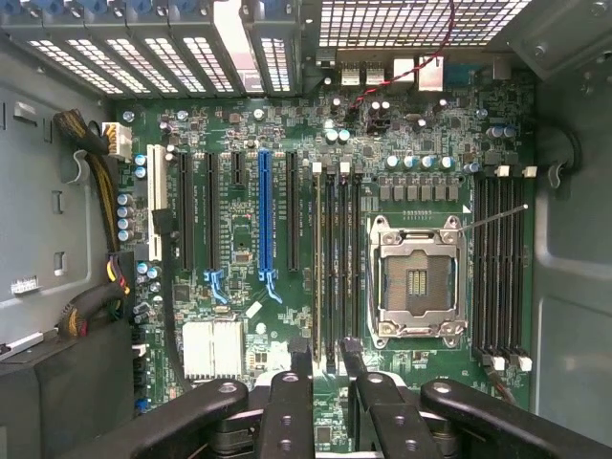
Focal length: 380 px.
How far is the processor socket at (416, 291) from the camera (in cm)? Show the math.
Real size ~ 8.3 cm
Edge pixels: (416, 229), (416, 337)
Apparent size = 337 - 229 = 108 px
Depth = focal length * real size / apparent size = 380 * 8.3 / 108 = 29.2 cm
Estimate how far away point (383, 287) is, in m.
0.29
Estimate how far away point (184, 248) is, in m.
0.28
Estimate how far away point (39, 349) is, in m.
0.20
